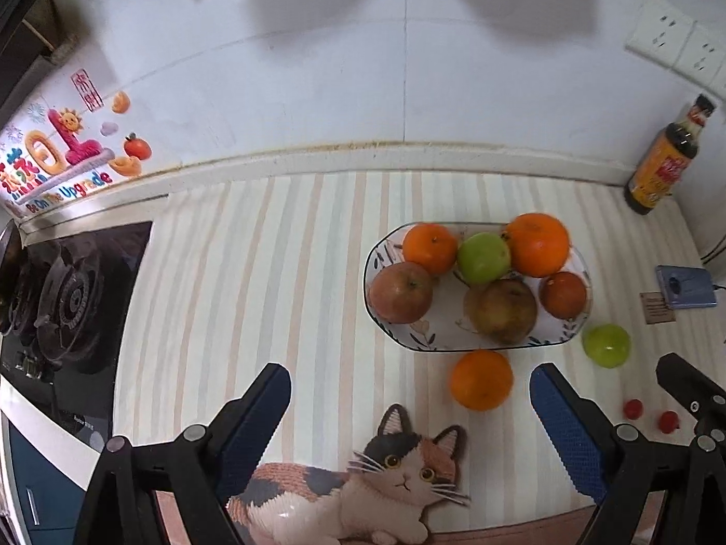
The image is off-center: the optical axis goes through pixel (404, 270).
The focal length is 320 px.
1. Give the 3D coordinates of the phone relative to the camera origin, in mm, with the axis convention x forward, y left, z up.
(388, -430, -4)
